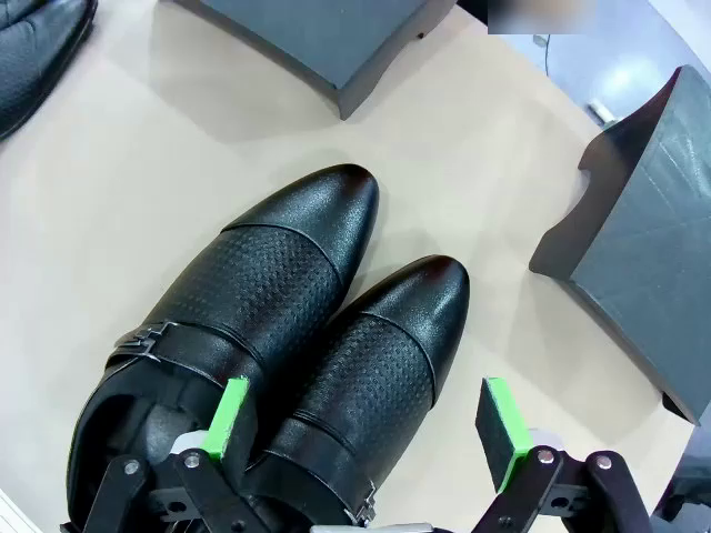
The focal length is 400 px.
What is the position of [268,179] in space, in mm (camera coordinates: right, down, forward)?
(-60, -65, 266)

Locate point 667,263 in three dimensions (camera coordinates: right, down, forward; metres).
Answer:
(0.223, -0.007, 0.228)

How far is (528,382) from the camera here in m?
0.28

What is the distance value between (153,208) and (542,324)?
0.30 metres

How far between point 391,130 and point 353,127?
1.12 inches

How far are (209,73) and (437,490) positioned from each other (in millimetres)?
354

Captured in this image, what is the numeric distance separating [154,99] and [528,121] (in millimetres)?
307

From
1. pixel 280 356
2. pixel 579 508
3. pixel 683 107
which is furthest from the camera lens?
pixel 683 107

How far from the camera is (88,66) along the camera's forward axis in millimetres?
255

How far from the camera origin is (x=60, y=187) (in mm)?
240

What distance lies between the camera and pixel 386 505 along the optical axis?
0.25 metres

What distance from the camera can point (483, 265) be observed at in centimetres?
28.3

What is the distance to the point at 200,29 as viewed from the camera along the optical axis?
27.4cm

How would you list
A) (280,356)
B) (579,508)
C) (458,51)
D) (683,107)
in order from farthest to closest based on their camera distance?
(458,51)
(683,107)
(280,356)
(579,508)

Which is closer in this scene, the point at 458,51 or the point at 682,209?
the point at 682,209

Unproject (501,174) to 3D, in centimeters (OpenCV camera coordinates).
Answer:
(11.4, -7.8, 29.7)

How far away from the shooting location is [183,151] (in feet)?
0.85

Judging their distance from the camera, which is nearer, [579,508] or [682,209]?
[579,508]

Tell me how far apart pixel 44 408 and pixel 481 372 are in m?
0.32

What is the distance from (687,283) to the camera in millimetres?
228

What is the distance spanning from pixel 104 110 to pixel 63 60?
73 mm

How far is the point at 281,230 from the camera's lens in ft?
0.71

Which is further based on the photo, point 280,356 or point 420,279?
point 420,279
